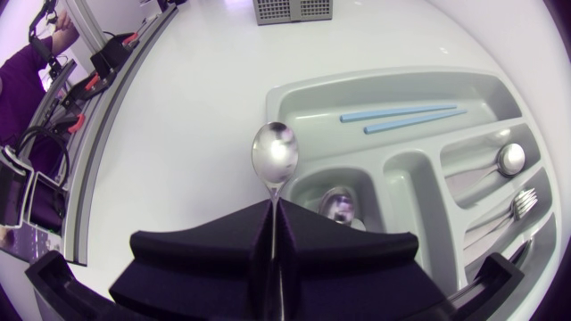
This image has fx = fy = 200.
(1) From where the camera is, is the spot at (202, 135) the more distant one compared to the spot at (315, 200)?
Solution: yes
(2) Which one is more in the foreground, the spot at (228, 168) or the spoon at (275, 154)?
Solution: spoon at (275, 154)
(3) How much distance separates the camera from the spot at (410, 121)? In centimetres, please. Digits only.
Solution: 18.5
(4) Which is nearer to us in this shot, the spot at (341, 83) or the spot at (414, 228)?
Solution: spot at (414, 228)
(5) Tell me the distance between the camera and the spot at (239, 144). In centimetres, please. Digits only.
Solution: 19.8
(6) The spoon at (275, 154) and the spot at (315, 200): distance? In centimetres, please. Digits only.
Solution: 6.5
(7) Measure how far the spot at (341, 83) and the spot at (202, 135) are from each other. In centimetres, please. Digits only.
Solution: 15.1
